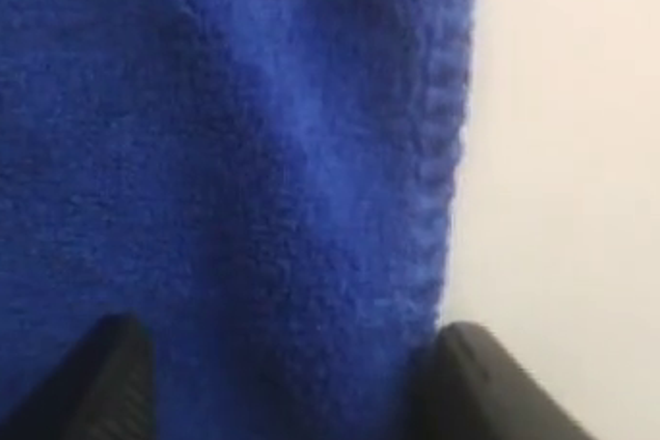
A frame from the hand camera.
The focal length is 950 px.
Relative to where the jaws point in the wrist view, the blue towel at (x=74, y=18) is five centimetres up.
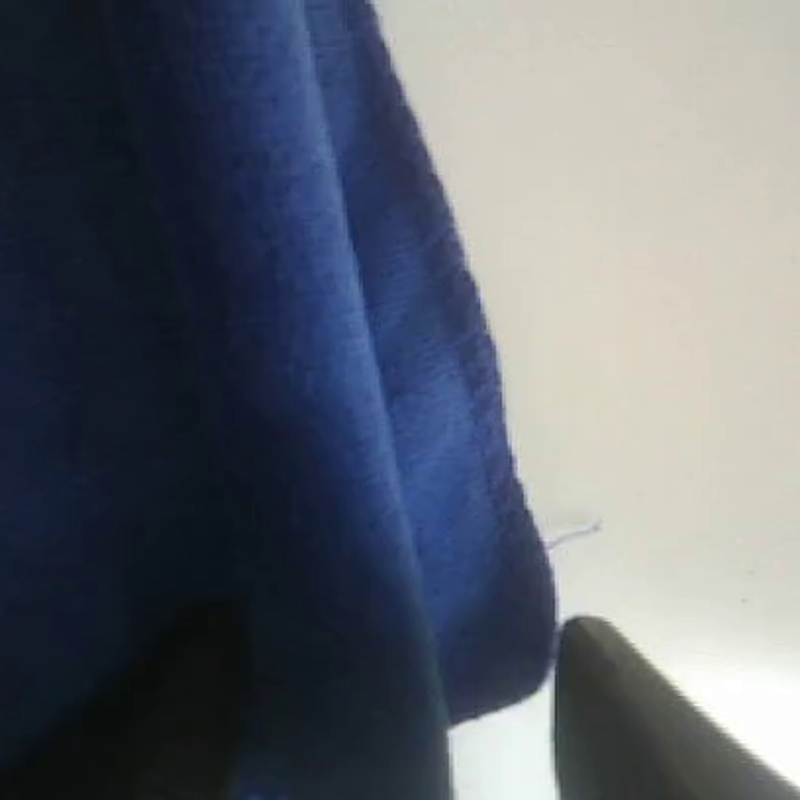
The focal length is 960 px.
Relative to where the jaws point in the wrist view, the blue towel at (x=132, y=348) is four centimetres up.
